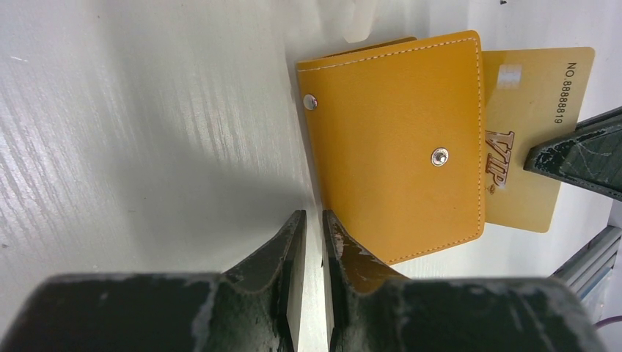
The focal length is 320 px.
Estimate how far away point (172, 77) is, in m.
0.108
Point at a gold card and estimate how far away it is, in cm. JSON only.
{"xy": [534, 78], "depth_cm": 13.3}
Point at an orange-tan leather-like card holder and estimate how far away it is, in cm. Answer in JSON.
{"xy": [394, 109], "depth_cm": 13.3}
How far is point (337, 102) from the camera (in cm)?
12.9
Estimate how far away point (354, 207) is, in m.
0.145
